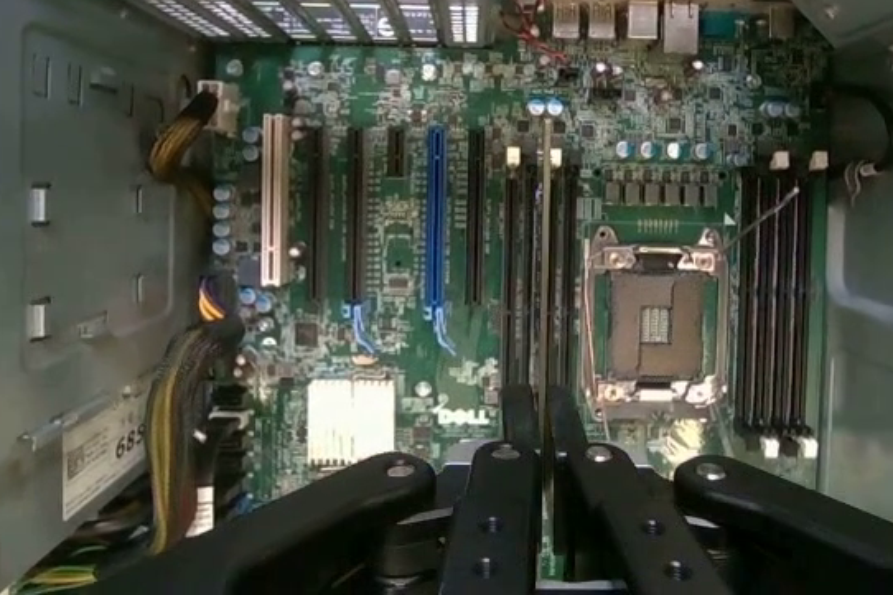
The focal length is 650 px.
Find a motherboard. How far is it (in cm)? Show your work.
Location: (447, 228)
Opposite edges: (212, 264), (823, 244)
Span in pixels = sqrt((823 - 212)^2 + (264 - 244)^2) = 611 px
Actual span: about 32.1 cm
Depth = focal length * actual span / span in pixels = 650 * 32.1 / 611 = 34.1 cm
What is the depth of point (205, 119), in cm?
27.3
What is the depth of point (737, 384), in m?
0.341
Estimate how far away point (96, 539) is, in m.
0.279
